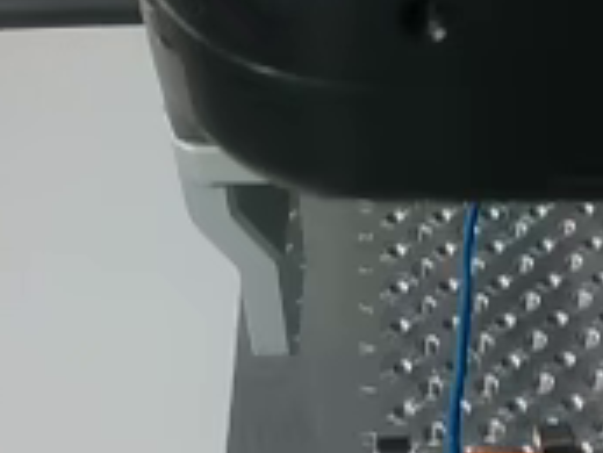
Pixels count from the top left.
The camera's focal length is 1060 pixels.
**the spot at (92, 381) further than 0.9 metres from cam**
No.

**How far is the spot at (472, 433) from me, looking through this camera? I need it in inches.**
About 14.2 inches.

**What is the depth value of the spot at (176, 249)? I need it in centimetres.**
About 46.1 centimetres.

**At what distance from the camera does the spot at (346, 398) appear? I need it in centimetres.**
About 37.7 centimetres.

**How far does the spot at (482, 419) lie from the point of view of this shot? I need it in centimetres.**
About 36.4 centimetres.

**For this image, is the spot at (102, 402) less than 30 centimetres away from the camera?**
No.

